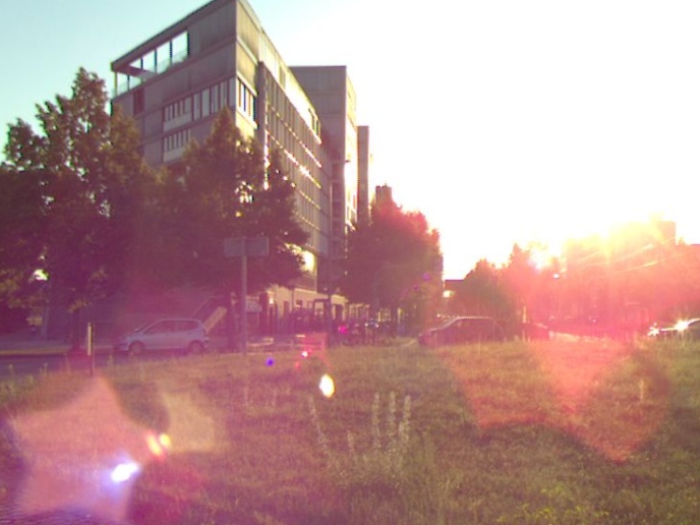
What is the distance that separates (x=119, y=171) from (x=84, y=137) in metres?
3.88

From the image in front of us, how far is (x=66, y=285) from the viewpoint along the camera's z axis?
5085 centimetres

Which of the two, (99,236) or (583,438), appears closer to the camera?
(583,438)

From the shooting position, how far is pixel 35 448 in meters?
9.47

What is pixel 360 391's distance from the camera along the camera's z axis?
14.2 meters

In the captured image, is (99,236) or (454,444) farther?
(99,236)

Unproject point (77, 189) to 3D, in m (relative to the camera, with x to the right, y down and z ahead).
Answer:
(-12.37, -3.20, 46.60)

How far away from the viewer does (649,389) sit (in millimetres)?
13266

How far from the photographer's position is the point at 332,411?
11.8m

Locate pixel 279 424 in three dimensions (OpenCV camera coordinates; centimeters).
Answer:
(-75, 168, 1079)

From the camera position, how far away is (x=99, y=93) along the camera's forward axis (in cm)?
5047

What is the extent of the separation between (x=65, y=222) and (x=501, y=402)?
121 ft

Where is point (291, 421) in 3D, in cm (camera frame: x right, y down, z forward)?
(-63, 167, 1092)

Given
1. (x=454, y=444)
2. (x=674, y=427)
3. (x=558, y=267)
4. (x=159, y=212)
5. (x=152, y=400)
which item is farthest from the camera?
(x=558, y=267)

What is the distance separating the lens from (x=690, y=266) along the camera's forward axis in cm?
7893

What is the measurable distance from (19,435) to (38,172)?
41539mm

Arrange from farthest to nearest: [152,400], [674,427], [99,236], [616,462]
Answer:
[99,236] > [152,400] > [674,427] > [616,462]

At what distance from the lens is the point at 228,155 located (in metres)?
56.4

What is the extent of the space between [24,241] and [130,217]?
18.7 feet

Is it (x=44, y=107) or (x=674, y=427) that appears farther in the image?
(x=44, y=107)

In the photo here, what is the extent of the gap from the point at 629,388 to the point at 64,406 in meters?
7.36

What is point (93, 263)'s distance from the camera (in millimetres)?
49377

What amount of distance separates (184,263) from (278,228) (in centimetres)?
674
